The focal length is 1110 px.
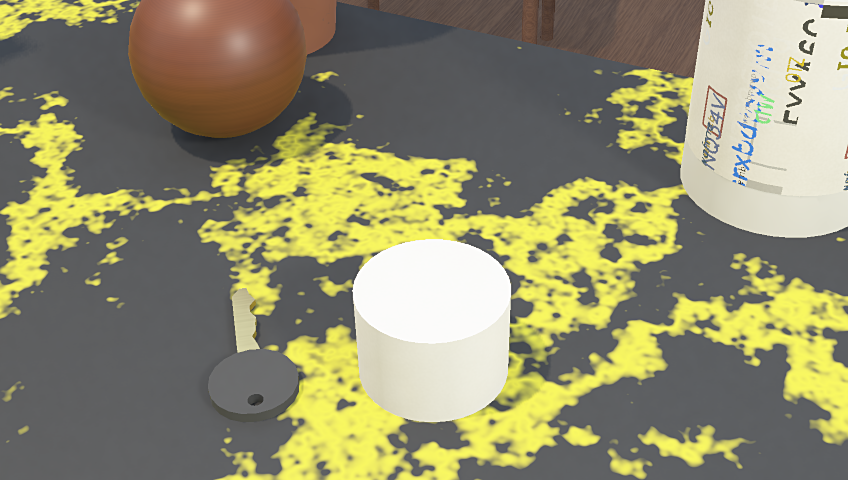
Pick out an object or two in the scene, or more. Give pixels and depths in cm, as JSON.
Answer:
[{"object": "key", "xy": [252, 373], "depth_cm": 28.0}]

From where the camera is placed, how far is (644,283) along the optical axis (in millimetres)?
309

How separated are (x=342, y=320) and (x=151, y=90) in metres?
0.103

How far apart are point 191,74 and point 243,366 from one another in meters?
0.101

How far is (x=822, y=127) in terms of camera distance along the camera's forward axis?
0.300 metres

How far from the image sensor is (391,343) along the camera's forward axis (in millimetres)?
257

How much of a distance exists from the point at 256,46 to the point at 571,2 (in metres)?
2.254

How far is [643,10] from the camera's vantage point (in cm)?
246.8

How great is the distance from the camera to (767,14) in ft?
0.940

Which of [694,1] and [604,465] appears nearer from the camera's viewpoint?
[604,465]

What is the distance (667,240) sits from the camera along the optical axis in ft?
1.062

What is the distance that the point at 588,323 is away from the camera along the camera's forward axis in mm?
297

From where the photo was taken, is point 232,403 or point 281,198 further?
point 281,198

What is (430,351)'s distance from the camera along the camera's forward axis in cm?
25.5

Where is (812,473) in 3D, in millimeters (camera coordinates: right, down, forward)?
(89, 54, 255)

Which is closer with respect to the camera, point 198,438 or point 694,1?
point 198,438

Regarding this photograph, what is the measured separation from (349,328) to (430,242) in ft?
0.114

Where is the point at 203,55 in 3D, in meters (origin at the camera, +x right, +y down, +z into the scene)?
(-0.066, -0.055, 0.333)
